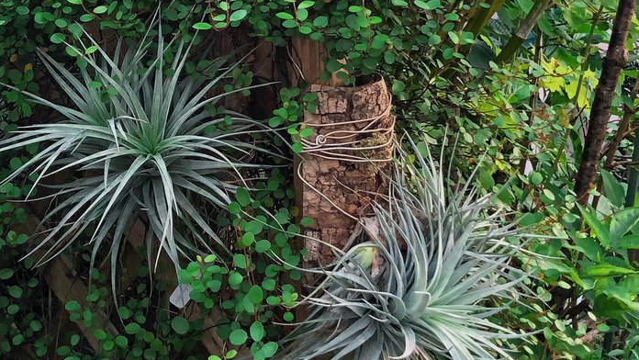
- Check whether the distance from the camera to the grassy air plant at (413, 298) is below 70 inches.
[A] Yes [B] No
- A
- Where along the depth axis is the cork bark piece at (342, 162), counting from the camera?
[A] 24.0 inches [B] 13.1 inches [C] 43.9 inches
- C
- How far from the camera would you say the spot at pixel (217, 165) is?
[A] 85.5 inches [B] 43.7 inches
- B
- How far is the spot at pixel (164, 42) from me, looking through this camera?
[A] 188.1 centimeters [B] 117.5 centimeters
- B
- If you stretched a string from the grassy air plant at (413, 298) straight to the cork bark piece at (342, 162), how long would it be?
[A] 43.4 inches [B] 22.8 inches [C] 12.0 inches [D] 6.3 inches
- D
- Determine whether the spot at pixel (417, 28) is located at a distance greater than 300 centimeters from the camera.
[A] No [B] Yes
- A
